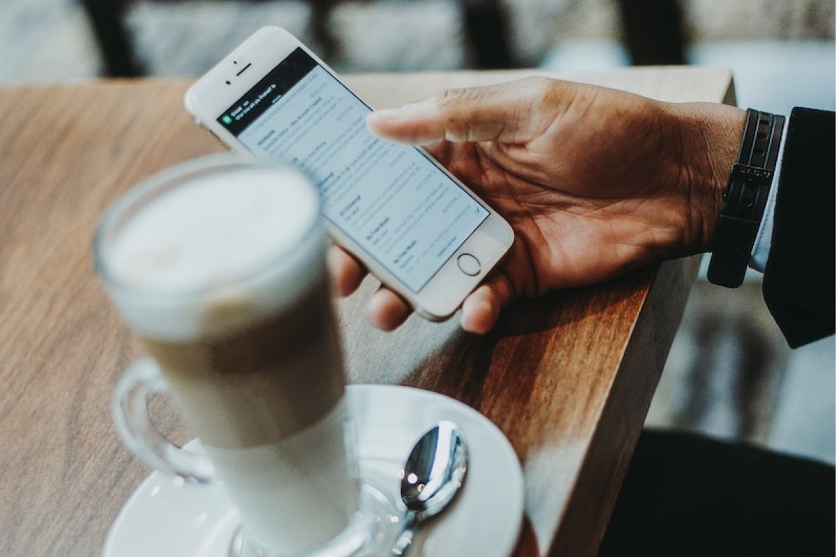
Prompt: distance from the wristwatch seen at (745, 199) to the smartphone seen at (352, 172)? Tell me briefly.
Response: Straight line: 14.7 centimeters.

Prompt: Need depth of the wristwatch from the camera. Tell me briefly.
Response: 51.5 centimeters or so.

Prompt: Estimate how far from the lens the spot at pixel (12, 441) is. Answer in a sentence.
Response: It's 46.7 centimeters away.

